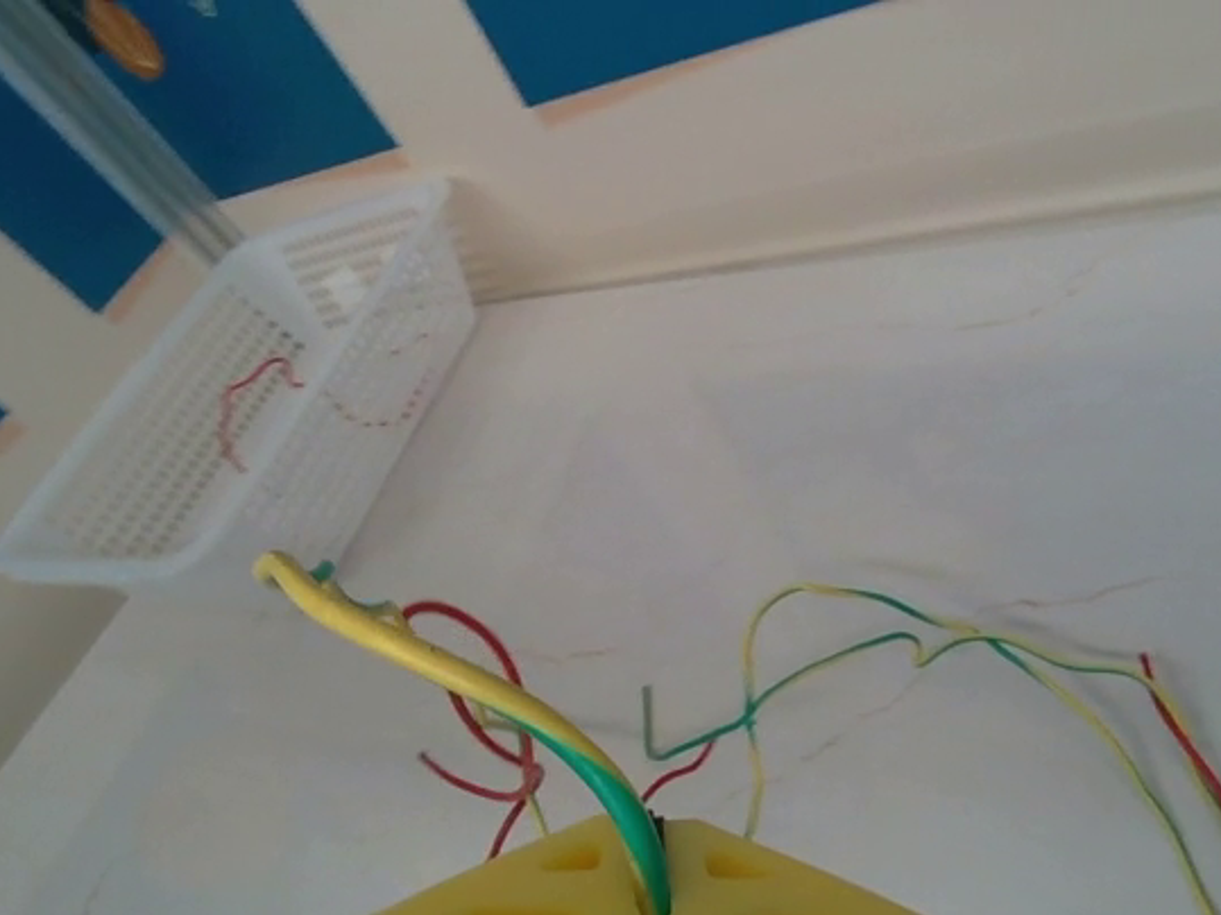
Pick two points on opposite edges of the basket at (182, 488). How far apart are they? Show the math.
True size ≈ 32.3 cm
Opposite edges: (133, 590), (445, 201)
Apparent size = √((445 - 133)² + (590 - 201)²) = 499 px
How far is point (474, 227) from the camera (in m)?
0.684
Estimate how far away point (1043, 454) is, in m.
0.391
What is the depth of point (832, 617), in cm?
39.1
